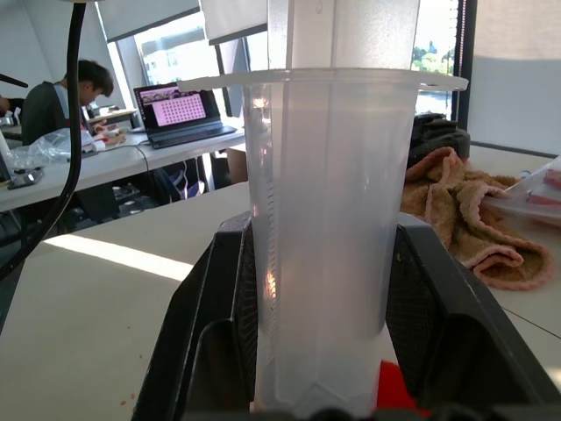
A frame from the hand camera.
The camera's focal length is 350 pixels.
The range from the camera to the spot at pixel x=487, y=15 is 0.801 m.
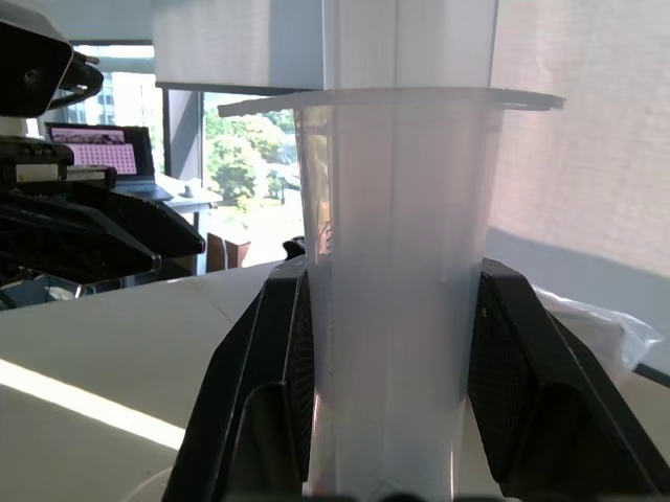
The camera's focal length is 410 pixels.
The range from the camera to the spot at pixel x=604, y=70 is 0.510 m.
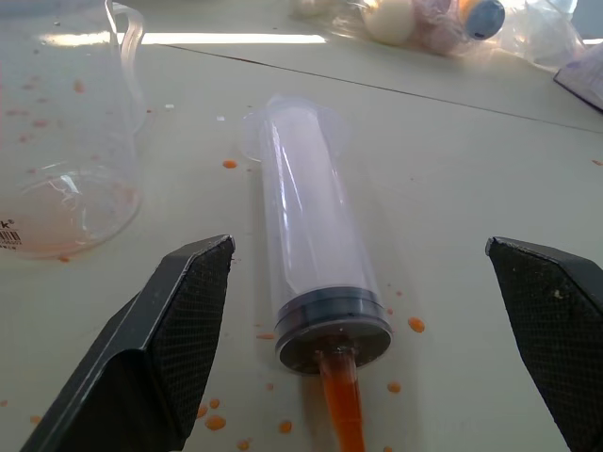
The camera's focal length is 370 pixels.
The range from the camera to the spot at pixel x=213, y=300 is 0.084 m.
